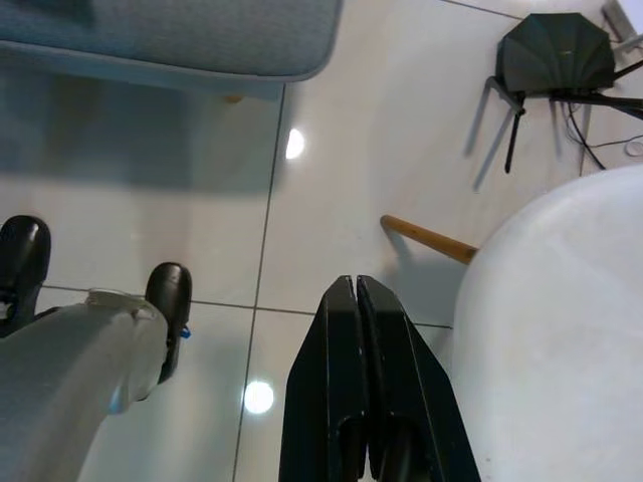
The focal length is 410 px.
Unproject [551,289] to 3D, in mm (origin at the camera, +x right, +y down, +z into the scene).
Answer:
(186, 42, 328)

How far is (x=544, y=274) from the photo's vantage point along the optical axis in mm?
331

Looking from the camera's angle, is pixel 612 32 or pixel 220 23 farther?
pixel 612 32

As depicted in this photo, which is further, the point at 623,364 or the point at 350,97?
the point at 350,97

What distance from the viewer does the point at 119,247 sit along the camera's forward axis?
2.107ft

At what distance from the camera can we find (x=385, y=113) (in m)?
0.716

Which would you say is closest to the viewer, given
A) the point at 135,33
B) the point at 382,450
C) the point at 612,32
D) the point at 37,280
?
the point at 382,450

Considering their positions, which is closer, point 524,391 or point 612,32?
point 524,391

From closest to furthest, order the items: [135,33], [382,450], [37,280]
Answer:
[382,450], [135,33], [37,280]

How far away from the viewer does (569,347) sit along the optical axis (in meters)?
0.327

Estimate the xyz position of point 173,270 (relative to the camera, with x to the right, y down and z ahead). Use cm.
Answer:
(-23.5, 5.1, 64.7)

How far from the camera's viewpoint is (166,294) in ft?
2.068

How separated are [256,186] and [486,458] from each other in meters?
0.497

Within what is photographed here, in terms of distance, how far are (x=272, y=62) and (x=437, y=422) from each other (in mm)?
305

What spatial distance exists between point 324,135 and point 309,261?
217mm

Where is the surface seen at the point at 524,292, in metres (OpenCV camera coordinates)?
(0.166, 0.044, 0.332)

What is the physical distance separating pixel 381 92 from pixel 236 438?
25.26 inches

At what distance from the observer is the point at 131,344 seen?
32.7 centimetres

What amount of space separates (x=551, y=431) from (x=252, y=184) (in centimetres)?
51.7

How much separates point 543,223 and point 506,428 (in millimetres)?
169

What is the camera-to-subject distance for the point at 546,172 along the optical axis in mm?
792

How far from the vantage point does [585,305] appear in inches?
12.87

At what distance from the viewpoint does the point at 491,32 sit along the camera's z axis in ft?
2.469
